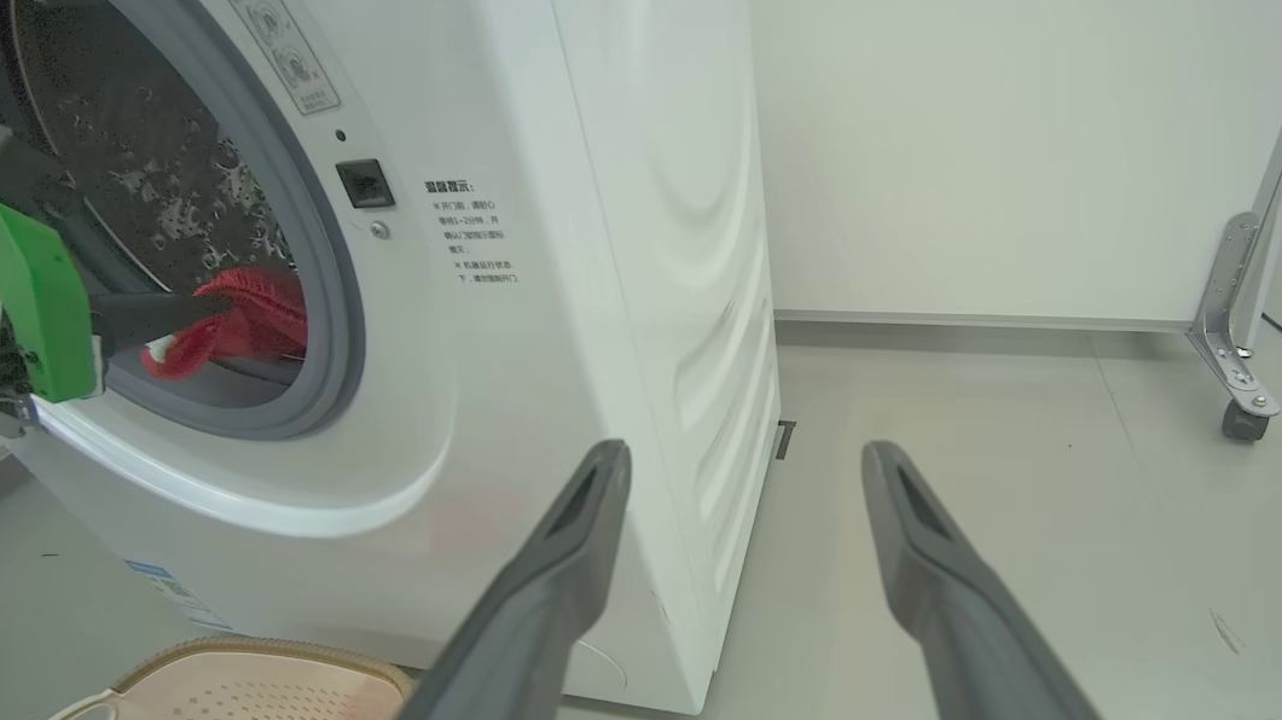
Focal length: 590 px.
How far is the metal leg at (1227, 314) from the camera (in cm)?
72.5
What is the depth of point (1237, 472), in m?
0.656
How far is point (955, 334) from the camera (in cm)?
94.3
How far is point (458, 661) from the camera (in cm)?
6.3
